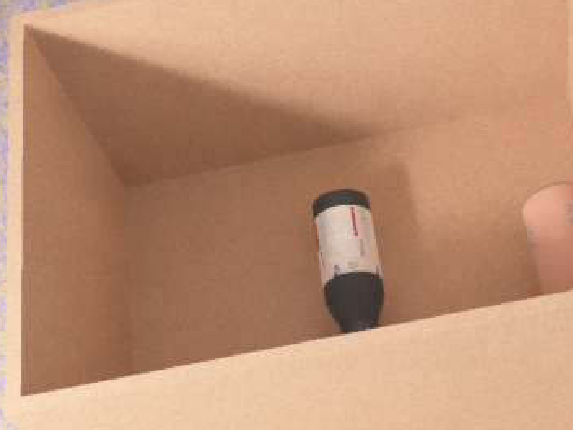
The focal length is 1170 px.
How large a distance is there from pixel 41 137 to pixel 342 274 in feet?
0.779

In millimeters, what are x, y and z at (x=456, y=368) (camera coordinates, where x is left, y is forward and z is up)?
(-101, 684, -91)

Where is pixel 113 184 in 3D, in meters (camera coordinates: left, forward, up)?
(0.142, 0.968, 0.025)

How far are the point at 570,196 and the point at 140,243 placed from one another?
0.357m

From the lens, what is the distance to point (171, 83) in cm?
89.2

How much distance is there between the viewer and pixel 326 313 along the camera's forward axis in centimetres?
90.3

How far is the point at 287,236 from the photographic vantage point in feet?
3.103

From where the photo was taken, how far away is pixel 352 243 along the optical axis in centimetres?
87.8

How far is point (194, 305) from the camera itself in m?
0.931

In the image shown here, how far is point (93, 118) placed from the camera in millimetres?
918

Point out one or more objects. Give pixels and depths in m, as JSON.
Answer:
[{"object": "bottle", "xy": [349, 259], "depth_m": 0.871}]

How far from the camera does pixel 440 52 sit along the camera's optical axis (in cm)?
89.4

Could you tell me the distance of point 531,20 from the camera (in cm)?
87.2
